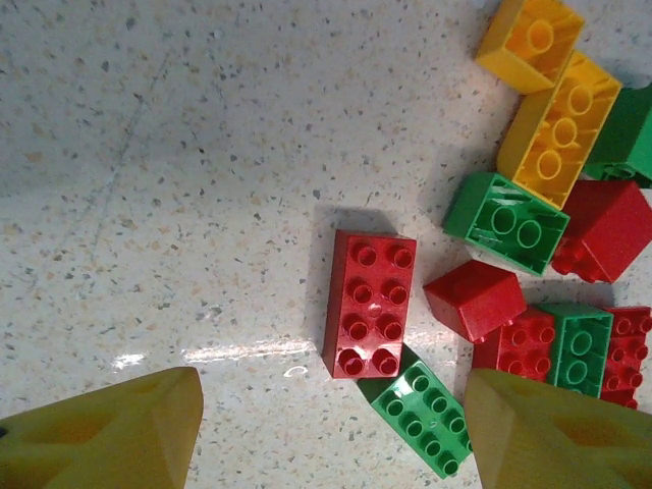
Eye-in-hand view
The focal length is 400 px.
When pixel columns are numbered from the right, which object has the smaller column index, the red lego at (372, 264) or the small red plastic brick at (607, 233)?
a) the red lego
b) the small red plastic brick
b
If the image were flipped so that left becomes right, which side of the red lego at (372, 264) would the small red plastic brick at (607, 233) be on, right or left?
a) left
b) right
a
If the gripper sweeps from the far right of the camera view to the far left, does it pass the yellow brick at (526, 48) before or after passing its current position?
a) before
b) after
a
